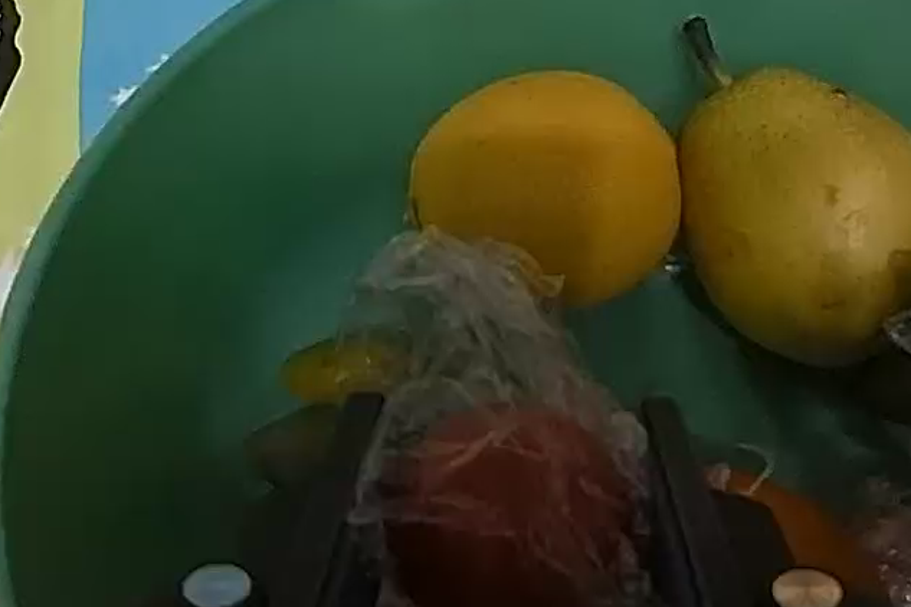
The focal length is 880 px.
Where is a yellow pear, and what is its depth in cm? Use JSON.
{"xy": [810, 204], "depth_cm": 16.2}
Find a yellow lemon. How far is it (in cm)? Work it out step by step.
Pixel: (556, 166)
Edges: (444, 114), (674, 239)
Span in the image = √((674 - 444)² + (239 - 114)²) = 262 px
True span ≈ 5.4 cm
Distance = focal length · true span / span in the image = 880 · 5.4 / 262 = 18.1 cm
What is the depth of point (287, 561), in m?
0.081
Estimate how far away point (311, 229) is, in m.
0.185
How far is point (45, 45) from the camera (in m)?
0.260
